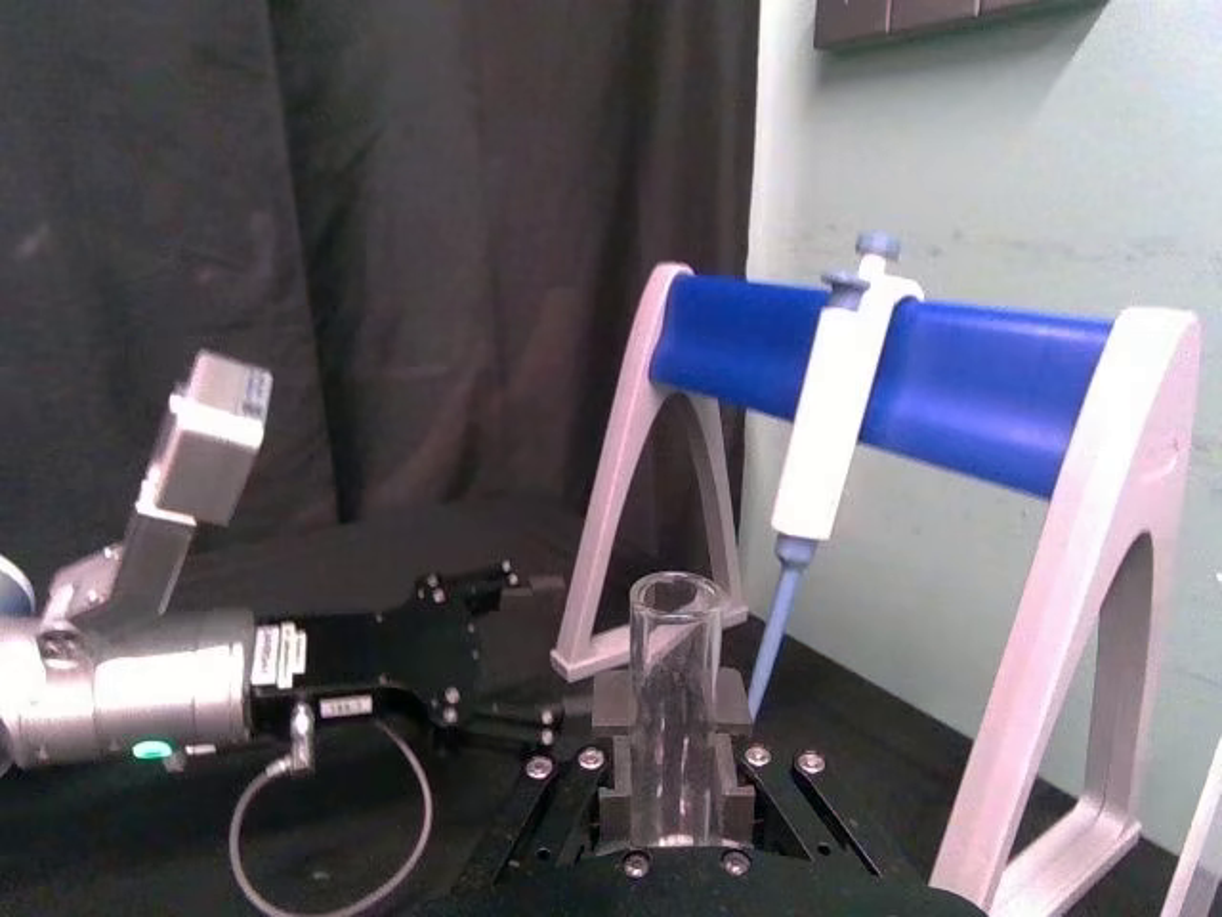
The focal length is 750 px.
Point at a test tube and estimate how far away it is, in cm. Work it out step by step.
Pixel: (663, 640)
Opposite edges: (636, 709), (715, 709)
Size in pixels = 715 - 636 = 79 px
Actual size ≈ 1.5 cm
Distance = focal length × actual size / size in pixels = 750 × 1.5 / 79 = 14.2 cm
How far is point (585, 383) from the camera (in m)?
0.853
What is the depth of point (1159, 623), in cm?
31.9
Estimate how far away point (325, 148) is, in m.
0.653
